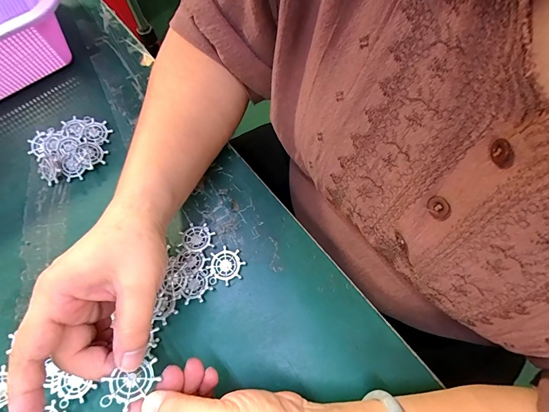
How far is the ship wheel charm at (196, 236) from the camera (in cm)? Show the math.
Endpoints: (182, 233), (215, 233)
Real size ≈ 3.0 cm
Size in pixels = 215 − 182 = 33 px
Focal length ≈ 320 px
Distance = focal length × real size ÷ size in pixels = 320 × 3.0 ÷ 33 = 29.1 cm
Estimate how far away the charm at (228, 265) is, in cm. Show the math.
Endpoints: (225, 246), (225, 285)
Real size ≈ 3.4 cm
Size in pixels = 285 − 246 = 39 px
Distance = focal length × real size ÷ size in pixels = 320 × 3.4 ÷ 39 = 27.9 cm
